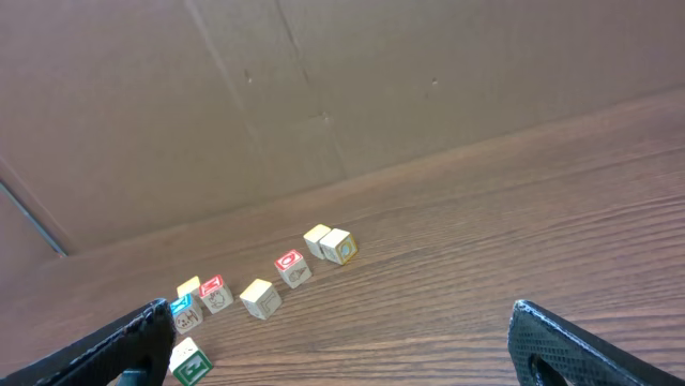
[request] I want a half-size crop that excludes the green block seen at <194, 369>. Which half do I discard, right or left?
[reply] left
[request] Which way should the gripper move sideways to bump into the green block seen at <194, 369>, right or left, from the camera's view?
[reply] left
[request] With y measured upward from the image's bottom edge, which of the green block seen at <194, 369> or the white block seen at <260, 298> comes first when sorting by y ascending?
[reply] the green block
